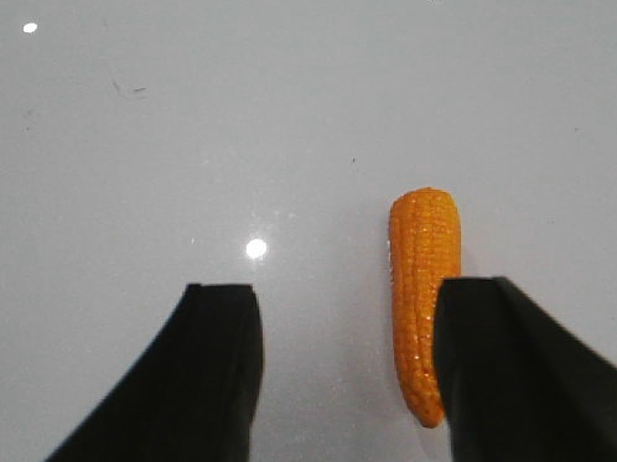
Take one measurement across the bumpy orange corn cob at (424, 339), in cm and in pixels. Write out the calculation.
Actual size ≈ 13.2 cm
Opposite edges: (424, 188), (424, 425)
Apparent size = 425 - 188 = 237 px
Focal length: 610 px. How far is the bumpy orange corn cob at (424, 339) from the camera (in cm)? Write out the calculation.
Distance = focal length * actual size / apparent size = 610 * 13.2 / 237 = 34.0 cm
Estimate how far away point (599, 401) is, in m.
0.08
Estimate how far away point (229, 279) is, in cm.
39.6
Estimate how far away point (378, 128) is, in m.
0.46
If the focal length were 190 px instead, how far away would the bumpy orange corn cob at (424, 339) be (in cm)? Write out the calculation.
Distance = focal length * actual size / apparent size = 190 * 13.2 / 237 = 10.6 cm
